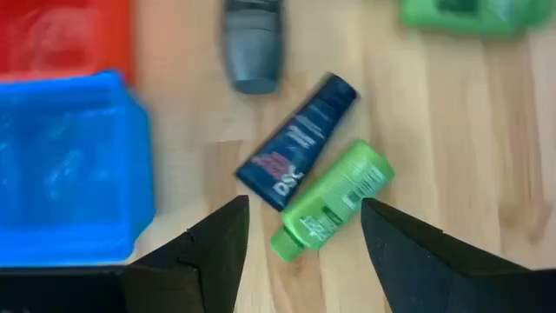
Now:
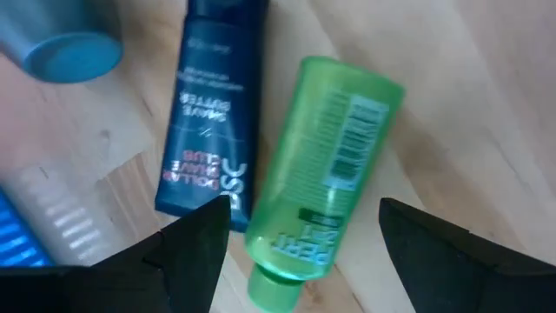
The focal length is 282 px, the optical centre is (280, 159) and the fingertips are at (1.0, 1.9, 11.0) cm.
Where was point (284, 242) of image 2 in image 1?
[308, 219]
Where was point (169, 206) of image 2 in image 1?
[243, 176]
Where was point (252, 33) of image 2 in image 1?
[338, 114]
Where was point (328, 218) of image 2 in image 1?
[335, 217]
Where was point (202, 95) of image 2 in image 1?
[302, 130]
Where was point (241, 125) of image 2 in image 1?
[312, 153]
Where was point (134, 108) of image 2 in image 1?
[253, 116]
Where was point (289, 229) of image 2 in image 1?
[314, 214]
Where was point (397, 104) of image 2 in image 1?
[389, 179]
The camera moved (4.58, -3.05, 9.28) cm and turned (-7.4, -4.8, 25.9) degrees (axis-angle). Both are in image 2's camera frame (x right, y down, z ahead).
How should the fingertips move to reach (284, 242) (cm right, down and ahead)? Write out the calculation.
Same point in image 1: (308, 219)
Lens distortion: small
Without the rotation = (308, 219) rotated by (7.4, 4.8, -25.9) degrees = (346, 160)
Parallax in y = 160 - 242 = -82 px
Pixels from centre = 160 - 159 = 1 px
Depth = (focal length * move down - pixels from centre * move ahead) / parallax = (282 * (-3.05) - 1 * 9.28) / (-82) = (-860.1 - 9.28) / (-82) = -869.38 / (-82) = 10.6 cm
Right of the camera = (x - centre x) * depth / focal length = (284 - 280) * 10.6 / 282 = 0.2 cm
Down from the camera = (y - centre y) * depth / focal length = (242 - 159) * 10.6 / 282 = 3.1 cm
Offset = (right, down, depth) - fingertips = (0.2, 3.1, 10.6) - (1.0, 1.9, 11.0) = (-0.8, 1.2, -0.4) cm
Between the fingers? yes
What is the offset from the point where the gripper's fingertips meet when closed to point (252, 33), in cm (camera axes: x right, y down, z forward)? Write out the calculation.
Same point in image 1: (338, 114)
Lens distortion: small
Without the rotation = (338, 114) rotated by (7.4, 4.8, -25.9) degrees = (329, 48)
Parallax in x = 329 - 252 = 77 px
Pixels from centre = 329 - 280 = 49 px
Depth = (focal length * move right - pixels from centre * move ahead) / parallax = (282 * 4.58 - 49 * 9.28) / 77 = (1291.56 - 454.72) / 77 = 836.84 / 77 = 10.9 cm
Right of the camera = (x - centre x) * depth / focal length = (252 - 280) * 10.9 / 282 = -1.1 cm
Down from the camera = (y - centre y) * depth / focal length = (33 - 159) * 10.9 / 282 = -4.9 cm
Offset = (right, down, depth) - fingertips = (-1.1, -4.9, 10.9) - (1.0, 1.9, 11.0) = (-2.1, -6.8, -0.1) cm
Between the fingers? no
